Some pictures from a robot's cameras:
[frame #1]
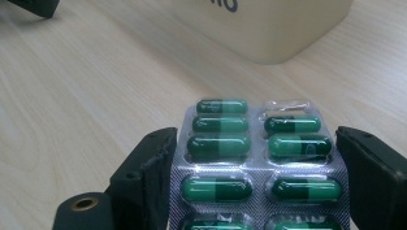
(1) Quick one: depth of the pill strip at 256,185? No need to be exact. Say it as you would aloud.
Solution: eight centimetres
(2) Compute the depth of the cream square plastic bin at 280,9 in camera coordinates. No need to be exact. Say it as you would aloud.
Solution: twenty centimetres
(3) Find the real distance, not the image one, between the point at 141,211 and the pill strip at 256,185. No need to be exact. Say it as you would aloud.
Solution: three centimetres
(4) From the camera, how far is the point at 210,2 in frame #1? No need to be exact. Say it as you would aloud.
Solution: twenty-three centimetres
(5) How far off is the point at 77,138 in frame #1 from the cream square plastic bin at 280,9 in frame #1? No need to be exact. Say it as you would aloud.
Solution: seventeen centimetres
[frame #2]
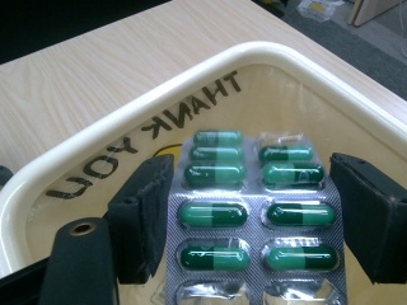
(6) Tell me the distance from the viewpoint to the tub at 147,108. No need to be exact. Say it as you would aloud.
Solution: thirteen centimetres
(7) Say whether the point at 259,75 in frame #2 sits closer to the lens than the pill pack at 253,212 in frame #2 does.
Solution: no
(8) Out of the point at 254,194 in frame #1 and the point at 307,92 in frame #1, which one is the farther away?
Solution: the point at 307,92 in frame #1
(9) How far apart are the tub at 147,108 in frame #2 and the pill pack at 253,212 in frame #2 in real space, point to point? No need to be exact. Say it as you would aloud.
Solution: eight centimetres
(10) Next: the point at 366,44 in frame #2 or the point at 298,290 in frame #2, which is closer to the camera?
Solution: the point at 298,290 in frame #2
